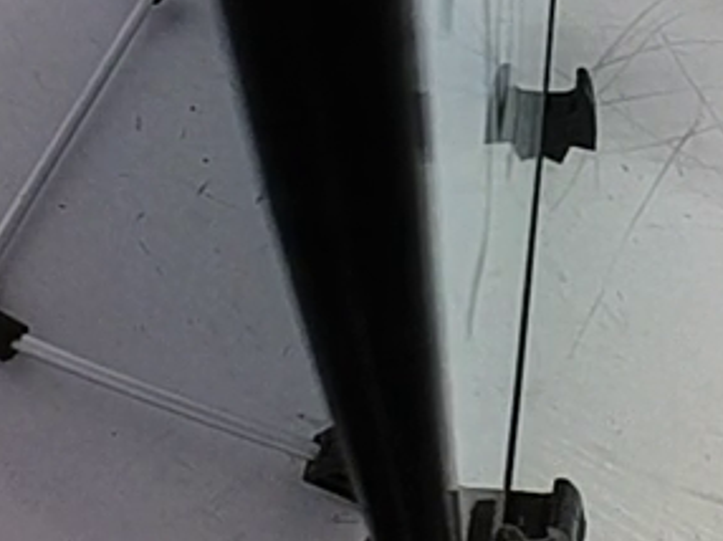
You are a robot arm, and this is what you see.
[INFO] farther one between the surface at x=152, y=529 and the surface at x=668, y=26: surface at x=668, y=26
[INFO] distance from camera to the surface at x=607, y=463 (centimeters): 25.6
[INFO] the surface at x=552, y=13 distance from viewpoint (centimeters): 38.4
[INFO] the surface at x=709, y=355 range from camera (centimeters): 29.7
[INFO] the surface at x=195, y=451 compared to the surface at x=6, y=49, nearer: surface at x=195, y=451
[INFO] Euclidean distance the surface at x=6, y=49 to the surface at x=668, y=26 (centimeters): 32.8
[INFO] distance between the surface at x=195, y=451 and the surface at x=607, y=463 (centimeters): 12.5
